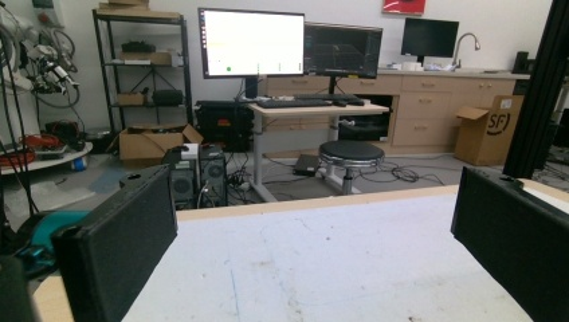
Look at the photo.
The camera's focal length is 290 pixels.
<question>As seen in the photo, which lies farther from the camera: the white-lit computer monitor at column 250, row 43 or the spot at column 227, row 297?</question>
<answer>Probably the white-lit computer monitor at column 250, row 43.</answer>
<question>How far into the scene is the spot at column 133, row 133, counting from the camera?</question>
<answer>Estimated at 2.50 m.</answer>
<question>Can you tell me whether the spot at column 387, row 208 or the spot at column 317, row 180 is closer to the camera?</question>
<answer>The spot at column 387, row 208 is closer to the camera.</answer>
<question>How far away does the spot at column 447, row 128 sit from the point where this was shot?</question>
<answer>I'd say 3.08 m.</answer>
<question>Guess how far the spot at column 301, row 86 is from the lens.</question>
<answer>The spot at column 301, row 86 sits about 2.54 m away.</answer>
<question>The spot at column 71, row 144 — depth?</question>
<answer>Maybe 2.46 m.</answer>
